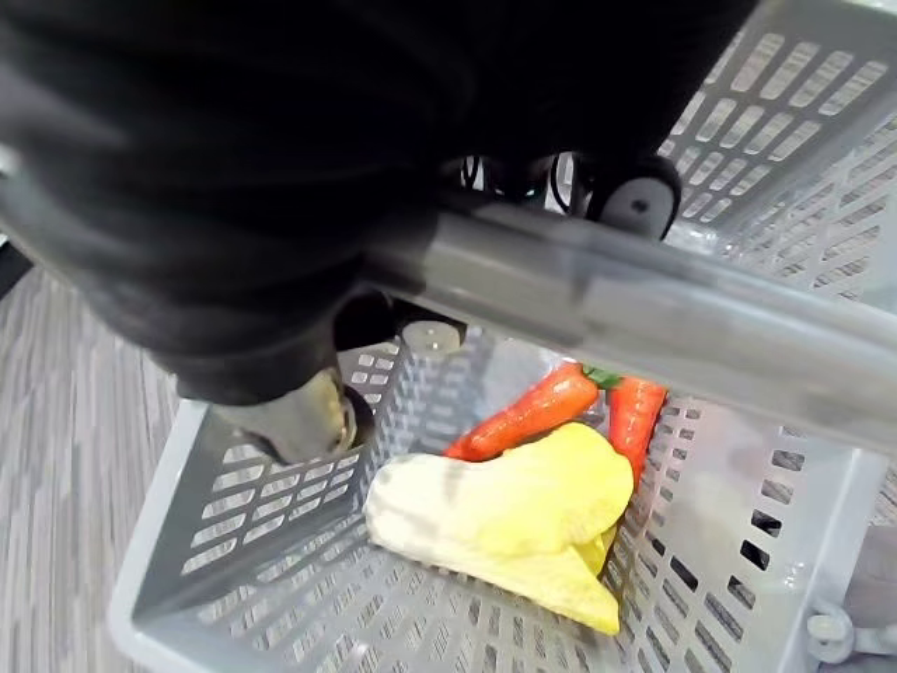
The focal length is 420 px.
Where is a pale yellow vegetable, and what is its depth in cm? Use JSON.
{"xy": [558, 511], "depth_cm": 28.3}
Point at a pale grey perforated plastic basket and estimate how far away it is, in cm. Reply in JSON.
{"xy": [254, 571], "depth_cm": 23.8}
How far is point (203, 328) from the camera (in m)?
0.06
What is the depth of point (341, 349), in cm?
10.7
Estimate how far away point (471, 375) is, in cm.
36.1
